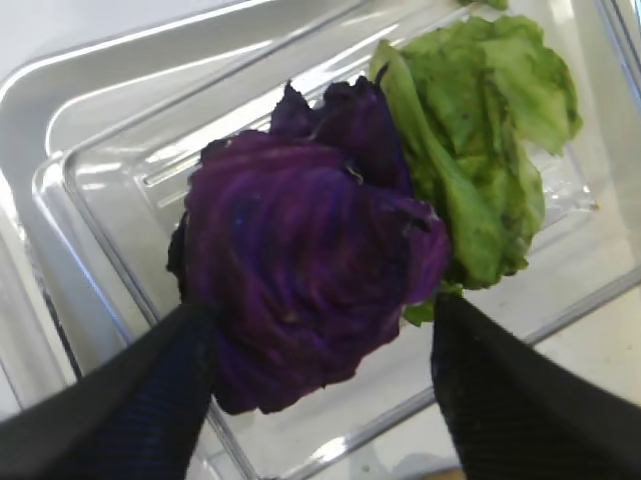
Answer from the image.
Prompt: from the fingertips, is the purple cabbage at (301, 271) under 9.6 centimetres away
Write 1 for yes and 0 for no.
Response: 1

